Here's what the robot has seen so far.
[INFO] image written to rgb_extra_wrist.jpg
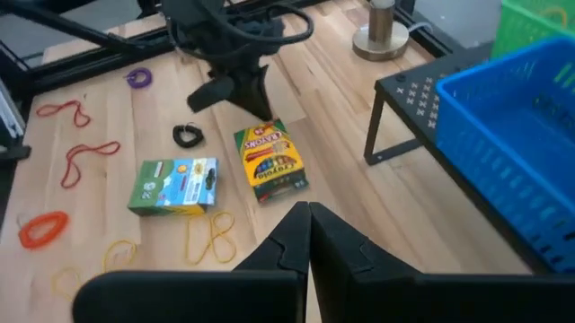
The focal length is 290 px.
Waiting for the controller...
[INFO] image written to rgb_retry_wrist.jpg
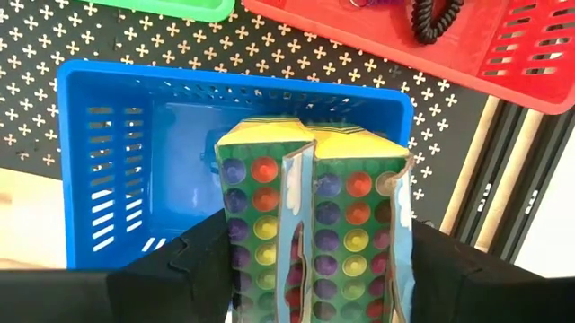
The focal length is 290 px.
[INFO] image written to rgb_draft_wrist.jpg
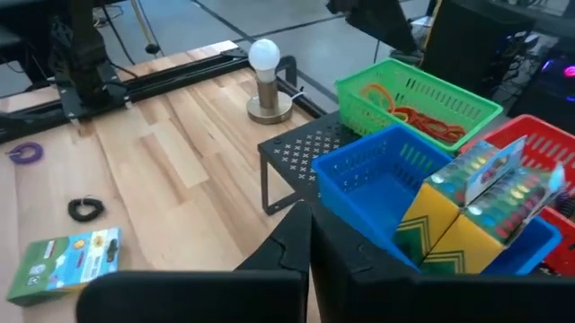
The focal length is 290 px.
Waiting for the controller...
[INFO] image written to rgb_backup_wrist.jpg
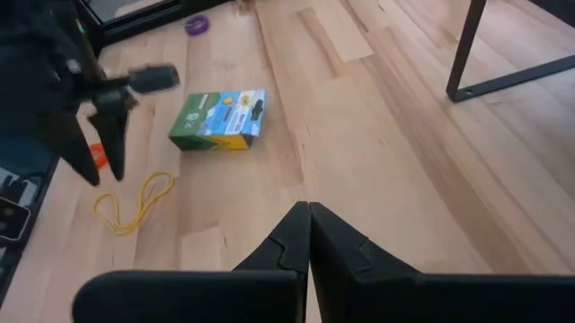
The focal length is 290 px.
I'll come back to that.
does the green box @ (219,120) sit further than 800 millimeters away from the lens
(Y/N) N.
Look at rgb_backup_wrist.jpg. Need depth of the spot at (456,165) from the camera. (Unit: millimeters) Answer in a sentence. It's roughly 264 millimeters from the lens.
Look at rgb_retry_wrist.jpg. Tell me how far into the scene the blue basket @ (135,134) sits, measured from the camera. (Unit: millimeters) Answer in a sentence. Its depth is about 159 millimeters.
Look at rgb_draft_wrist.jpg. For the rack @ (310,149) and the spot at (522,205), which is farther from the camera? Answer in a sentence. The more distant is the rack @ (310,149).
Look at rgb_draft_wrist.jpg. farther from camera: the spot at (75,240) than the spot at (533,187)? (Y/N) Y.
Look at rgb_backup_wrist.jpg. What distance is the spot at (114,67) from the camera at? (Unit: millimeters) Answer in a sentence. It's about 543 millimeters away.
